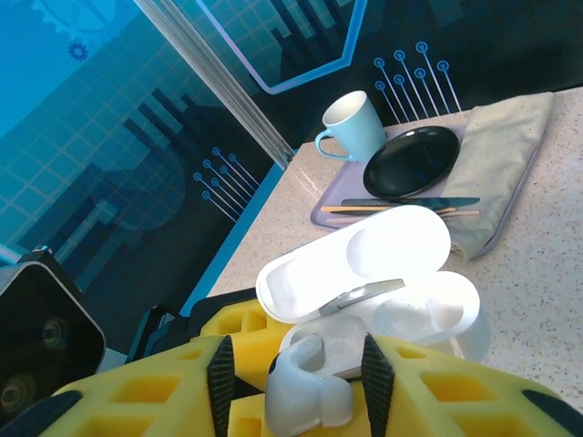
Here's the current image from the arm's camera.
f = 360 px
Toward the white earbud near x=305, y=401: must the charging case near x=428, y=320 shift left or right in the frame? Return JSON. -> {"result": "left"}
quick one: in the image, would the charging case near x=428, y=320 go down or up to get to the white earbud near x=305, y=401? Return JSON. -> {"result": "down"}
